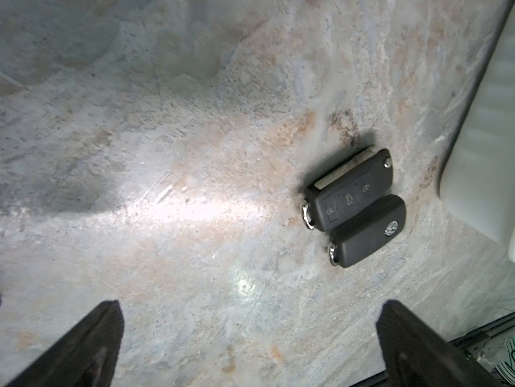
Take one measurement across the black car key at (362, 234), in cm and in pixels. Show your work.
Real span ≈ 6.6 cm
Opposite edges: (329, 257), (405, 206)
Span in the image = √((405 − 329)² + (257 − 206)²) = 92 px
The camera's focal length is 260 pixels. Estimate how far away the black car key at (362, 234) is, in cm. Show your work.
Distance = focal length × real span / span in the image = 260 × 6.6 / 92 = 18.7 cm
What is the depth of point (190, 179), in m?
0.133
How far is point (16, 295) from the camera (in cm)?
11.8
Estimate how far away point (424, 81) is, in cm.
17.8
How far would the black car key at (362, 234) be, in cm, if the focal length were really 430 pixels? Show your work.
Distance = focal length × real span / span in the image = 430 × 6.6 / 92 = 30.8 cm
